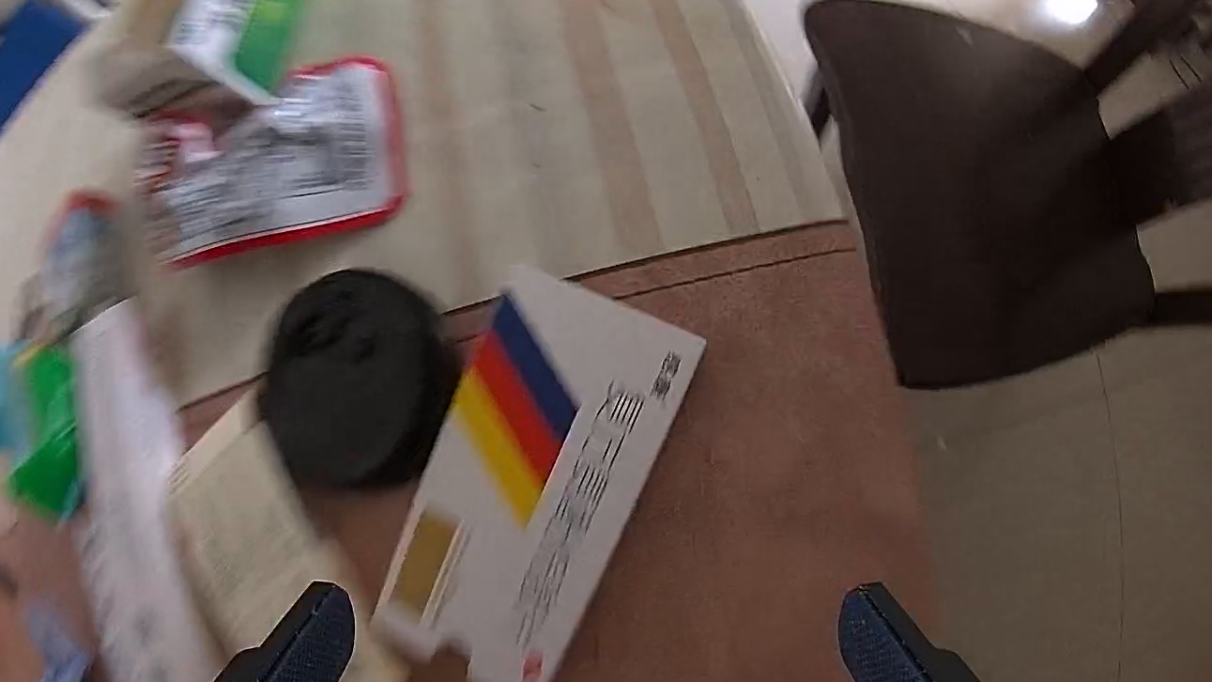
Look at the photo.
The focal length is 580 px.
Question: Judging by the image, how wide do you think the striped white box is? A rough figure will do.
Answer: 69 mm

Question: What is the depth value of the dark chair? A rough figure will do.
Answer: 446 mm

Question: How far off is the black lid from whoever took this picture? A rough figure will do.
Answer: 196 mm

